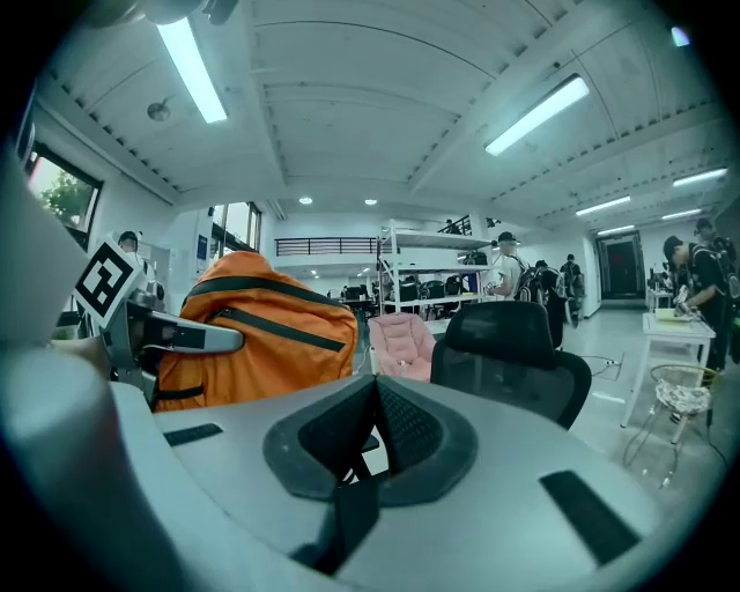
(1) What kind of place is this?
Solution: A large indoor workspace
(2) Find the real distance, not the image one, between the chair at 509,353 and the bag at 254,328. Answer in centimeters. Don't use digits.
Solution: Sixty centimetres.
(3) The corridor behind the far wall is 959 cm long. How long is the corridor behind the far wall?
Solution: The corridor behind the far wall is 959 cm long.
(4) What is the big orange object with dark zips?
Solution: A backpack
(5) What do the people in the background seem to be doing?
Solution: Standing and working around the room, some wearing backpacks
